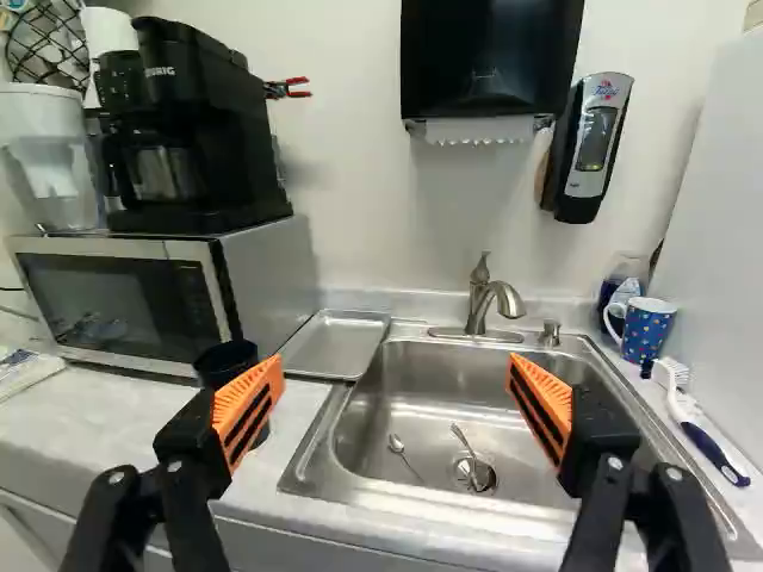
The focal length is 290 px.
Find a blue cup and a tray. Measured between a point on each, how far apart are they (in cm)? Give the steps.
Blue cup: pixel (647, 327), depth ≈ 62.2 cm
Tray: pixel (339, 348), depth ≈ 71.3 cm
Gap across the image ≈ 70.1 cm
Depth gap = 71.3 − 62.2 = 9.1 cm
Distance = √(gap across the image² + depth gap²) = √(70.1² + 9.1²) = 70.7 cm
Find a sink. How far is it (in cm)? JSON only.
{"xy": [434, 380], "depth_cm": 75.2}
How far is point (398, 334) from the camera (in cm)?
78.4
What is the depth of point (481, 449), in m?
0.481
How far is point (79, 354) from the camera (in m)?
0.626
